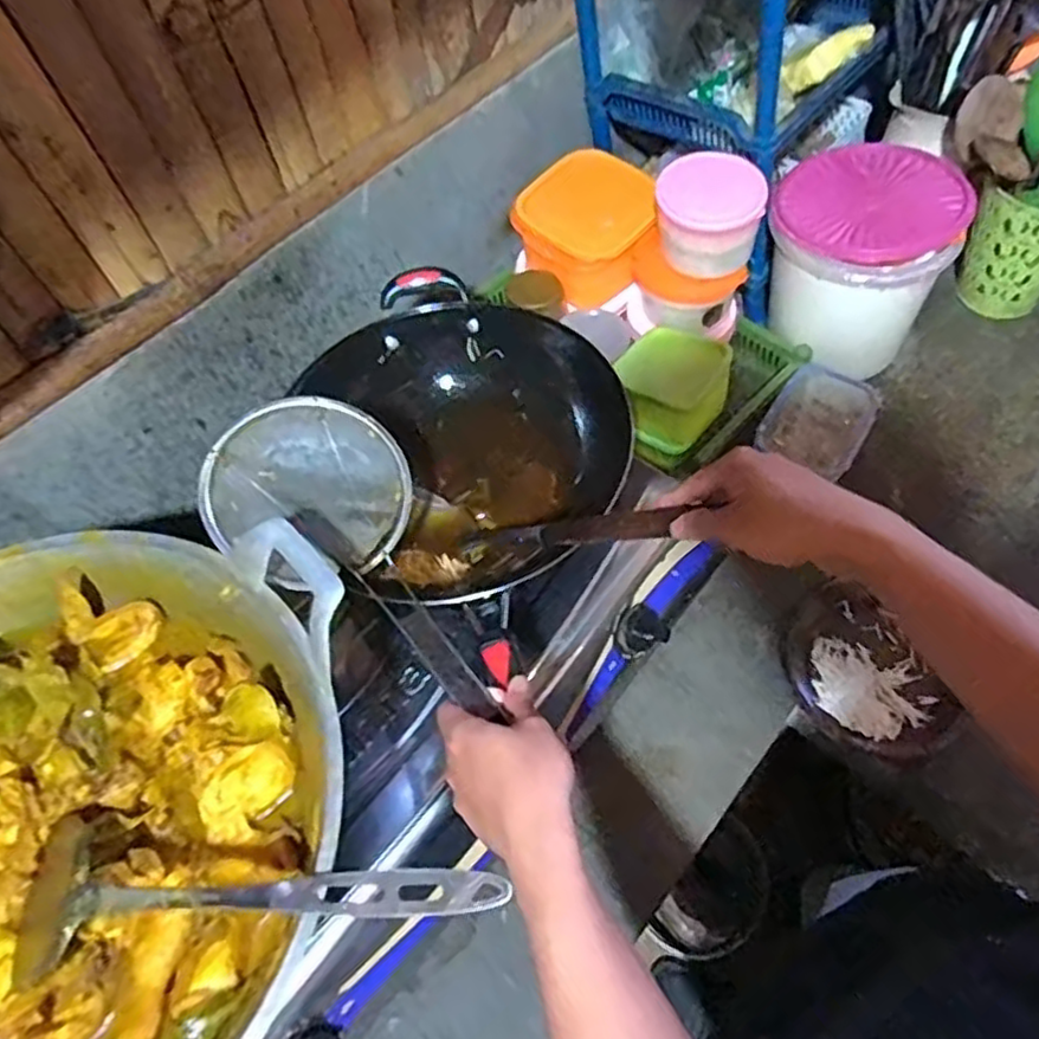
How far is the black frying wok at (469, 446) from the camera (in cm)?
71.4
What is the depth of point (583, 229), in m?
0.866
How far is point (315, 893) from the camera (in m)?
0.439
